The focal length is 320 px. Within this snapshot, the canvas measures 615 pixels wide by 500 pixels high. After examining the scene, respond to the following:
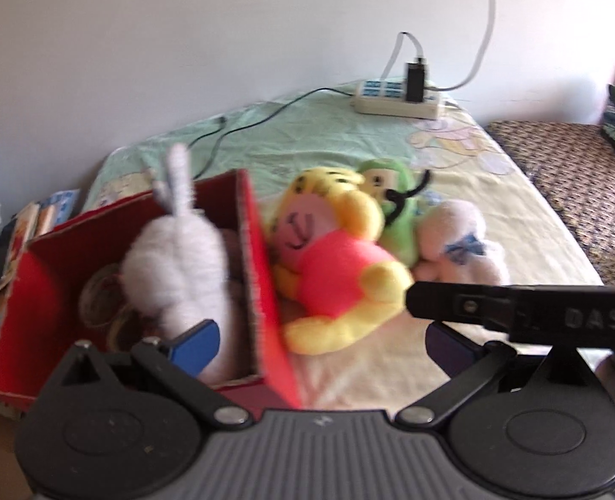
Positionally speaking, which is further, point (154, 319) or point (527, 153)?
point (527, 153)

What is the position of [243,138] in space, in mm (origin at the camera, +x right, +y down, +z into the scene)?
(-118, -201, 543)

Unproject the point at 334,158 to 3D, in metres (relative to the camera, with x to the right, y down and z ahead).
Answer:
(0.040, -0.138, 0.466)

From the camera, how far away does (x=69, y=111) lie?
1.658 feet

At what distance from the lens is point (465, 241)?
0.947 feet

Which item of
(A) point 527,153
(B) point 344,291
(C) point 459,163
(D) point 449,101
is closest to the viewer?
(B) point 344,291

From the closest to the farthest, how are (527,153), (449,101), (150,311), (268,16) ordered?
(150,311), (268,16), (449,101), (527,153)

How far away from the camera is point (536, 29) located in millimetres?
519

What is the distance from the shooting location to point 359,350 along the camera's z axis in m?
0.290

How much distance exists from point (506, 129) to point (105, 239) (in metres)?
0.899

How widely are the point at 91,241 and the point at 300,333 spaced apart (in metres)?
0.246

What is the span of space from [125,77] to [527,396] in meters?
0.727

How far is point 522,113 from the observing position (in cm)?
74.3

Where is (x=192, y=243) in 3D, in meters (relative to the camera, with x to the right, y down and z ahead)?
(-0.068, -0.004, 0.181)

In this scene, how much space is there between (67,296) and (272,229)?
11.54 inches

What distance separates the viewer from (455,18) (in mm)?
516

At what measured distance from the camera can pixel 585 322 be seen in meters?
0.066

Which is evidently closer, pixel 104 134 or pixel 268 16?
pixel 268 16

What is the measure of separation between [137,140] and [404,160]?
0.570 meters

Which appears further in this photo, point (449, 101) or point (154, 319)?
point (449, 101)

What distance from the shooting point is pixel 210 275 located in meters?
0.183

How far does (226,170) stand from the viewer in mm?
490

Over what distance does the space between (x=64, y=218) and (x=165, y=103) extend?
328 mm
